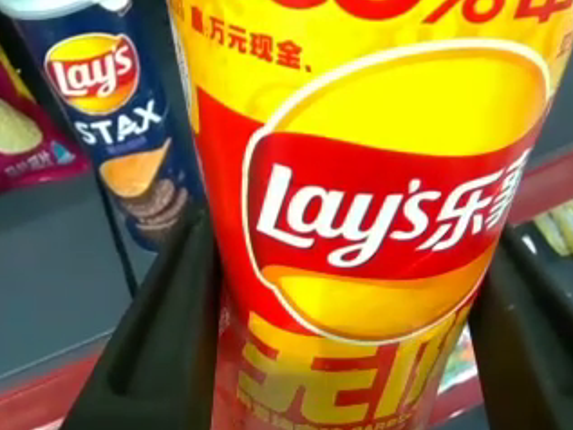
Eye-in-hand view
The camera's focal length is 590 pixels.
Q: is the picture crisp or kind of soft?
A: a bit soft and blurry
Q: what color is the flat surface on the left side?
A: dark grey
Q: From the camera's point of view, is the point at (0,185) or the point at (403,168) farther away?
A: point at (0,185)
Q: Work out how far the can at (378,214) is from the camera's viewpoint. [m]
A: 0.07
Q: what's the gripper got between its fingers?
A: a red and yellow lay's canister
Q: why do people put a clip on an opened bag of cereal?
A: it keeps air and moisture out so the cereal stays crunchy longer.
